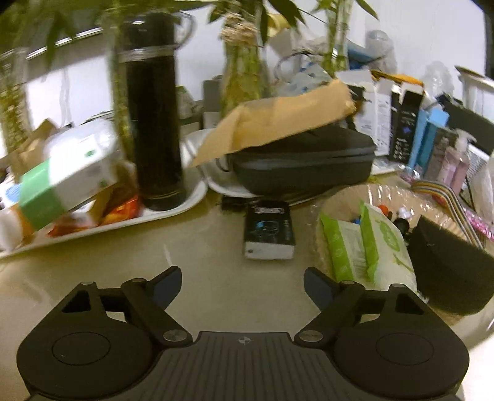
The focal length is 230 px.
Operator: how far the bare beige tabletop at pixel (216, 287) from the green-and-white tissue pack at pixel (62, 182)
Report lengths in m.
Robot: My estimate is 0.194 m.
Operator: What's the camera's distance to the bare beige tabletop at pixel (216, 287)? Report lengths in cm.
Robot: It's 19.2 cm away.
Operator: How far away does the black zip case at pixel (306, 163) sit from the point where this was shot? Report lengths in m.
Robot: About 0.242 m from the camera.
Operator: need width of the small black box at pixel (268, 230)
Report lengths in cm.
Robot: Best guess: 4.6 cm.
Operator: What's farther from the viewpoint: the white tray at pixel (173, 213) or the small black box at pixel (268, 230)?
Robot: The white tray is deeper.
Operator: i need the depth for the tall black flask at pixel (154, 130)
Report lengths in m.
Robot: The camera is 0.219 m from the tall black flask at pixel (154, 130).
